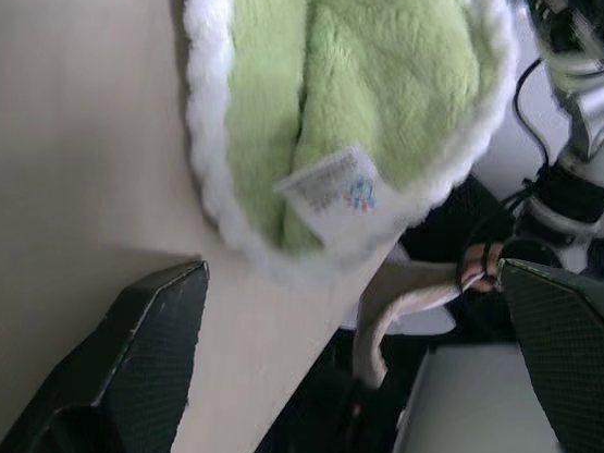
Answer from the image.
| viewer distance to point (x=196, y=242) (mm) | 100 |
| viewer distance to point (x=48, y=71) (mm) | 69 |
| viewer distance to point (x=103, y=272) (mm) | 83 |
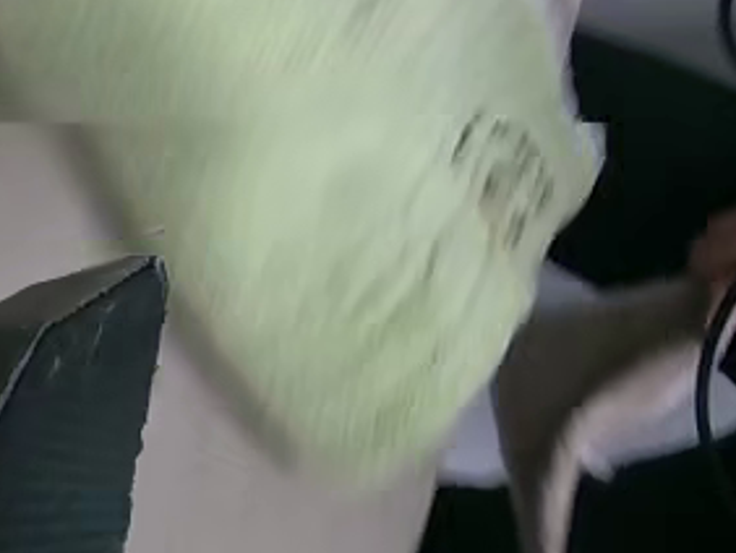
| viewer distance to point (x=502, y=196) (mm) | 237 |
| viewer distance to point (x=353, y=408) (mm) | 212 |
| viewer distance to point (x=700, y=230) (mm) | 818 |
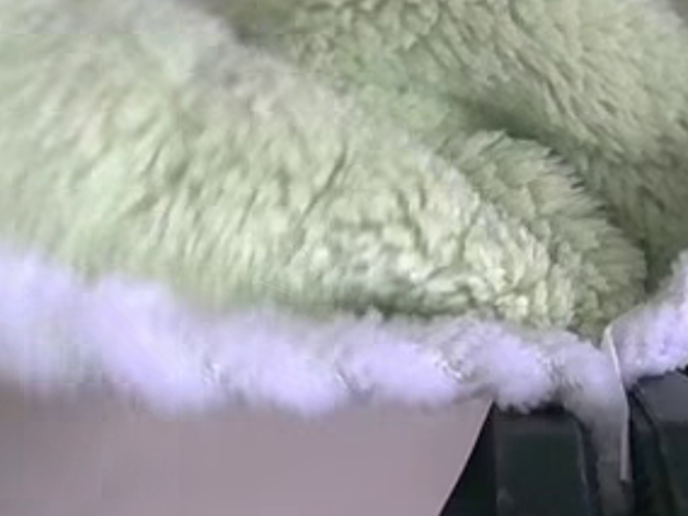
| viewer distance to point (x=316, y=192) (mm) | 83 |
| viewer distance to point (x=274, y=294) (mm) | 80 |
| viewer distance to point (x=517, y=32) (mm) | 98 |
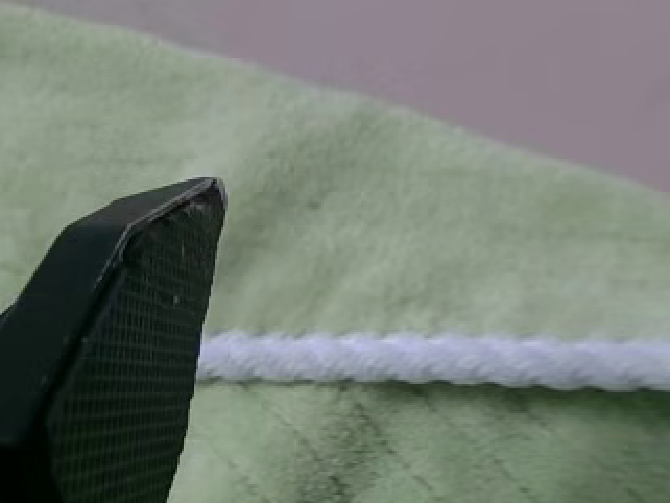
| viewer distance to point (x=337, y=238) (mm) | 187 |
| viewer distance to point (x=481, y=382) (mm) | 157 |
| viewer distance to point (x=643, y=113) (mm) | 198 |
